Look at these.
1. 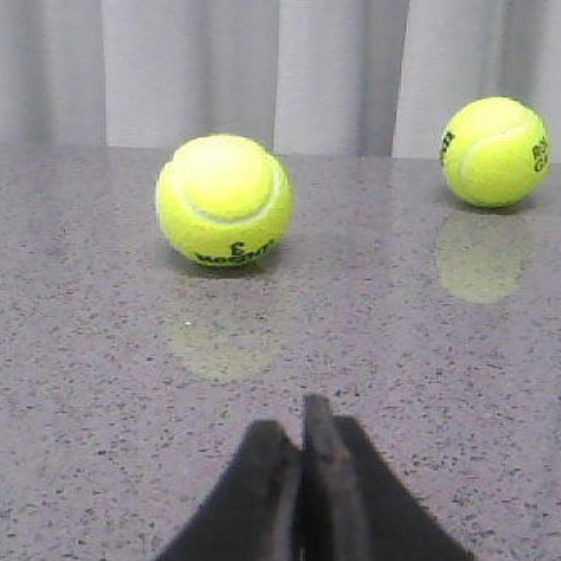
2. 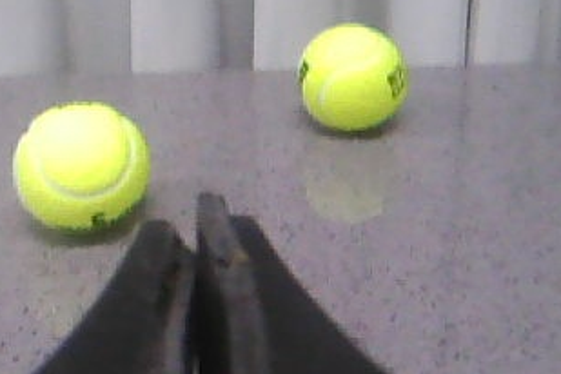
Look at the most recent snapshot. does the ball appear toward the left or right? left
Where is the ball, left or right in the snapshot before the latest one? right
